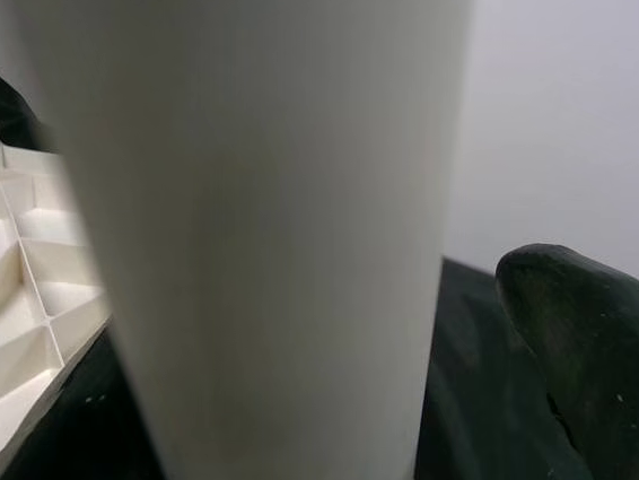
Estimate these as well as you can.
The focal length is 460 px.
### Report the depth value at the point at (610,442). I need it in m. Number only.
0.061

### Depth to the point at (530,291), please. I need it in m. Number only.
0.079

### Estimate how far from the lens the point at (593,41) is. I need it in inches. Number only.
13.7

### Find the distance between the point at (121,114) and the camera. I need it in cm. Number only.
6.3

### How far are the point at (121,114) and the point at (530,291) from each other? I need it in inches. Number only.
2.8

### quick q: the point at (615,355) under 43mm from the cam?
No

